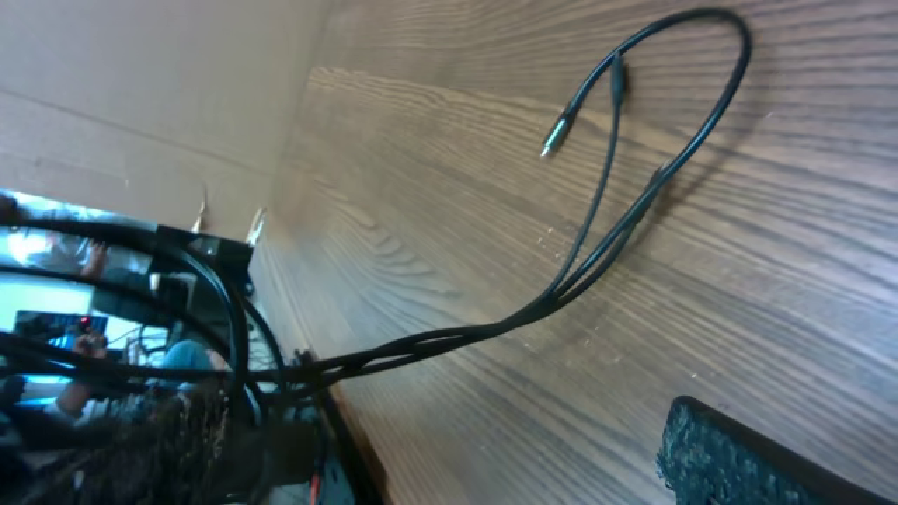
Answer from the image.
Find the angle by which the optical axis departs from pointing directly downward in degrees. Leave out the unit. 54
